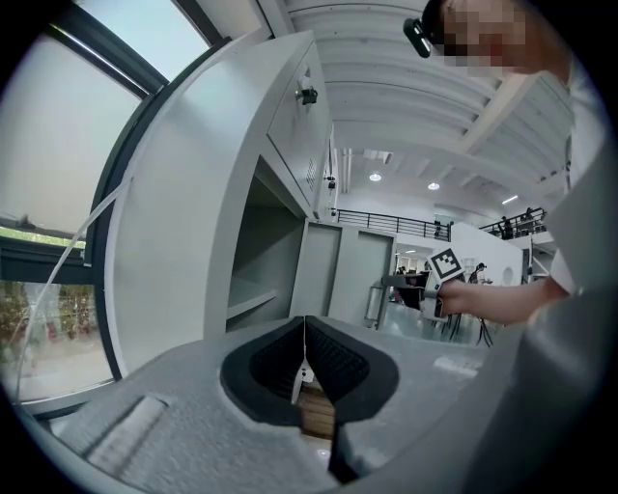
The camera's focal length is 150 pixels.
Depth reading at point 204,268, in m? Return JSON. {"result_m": 0.107}
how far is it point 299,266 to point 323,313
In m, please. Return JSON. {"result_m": 0.147}
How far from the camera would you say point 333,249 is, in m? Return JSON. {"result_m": 0.392}
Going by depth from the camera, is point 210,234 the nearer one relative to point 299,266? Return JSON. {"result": true}
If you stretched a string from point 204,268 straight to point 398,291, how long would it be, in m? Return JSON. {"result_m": 0.422}
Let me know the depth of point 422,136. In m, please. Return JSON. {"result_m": 1.143}
